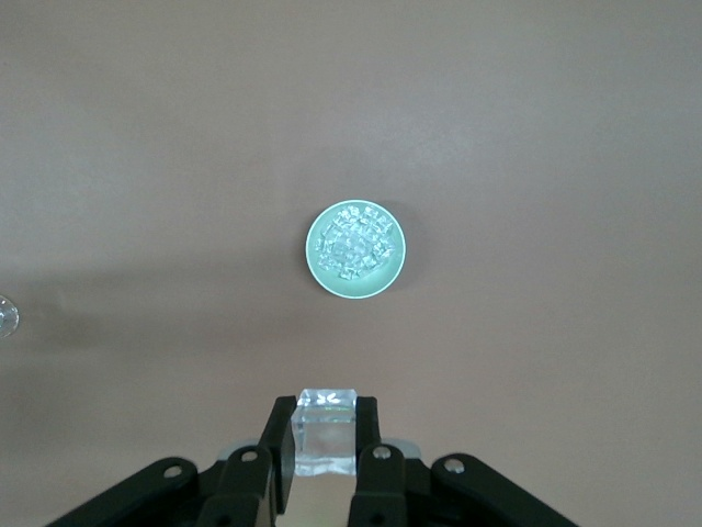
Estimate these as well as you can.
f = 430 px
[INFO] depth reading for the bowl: 0.601 m.
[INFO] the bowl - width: 0.136 m.
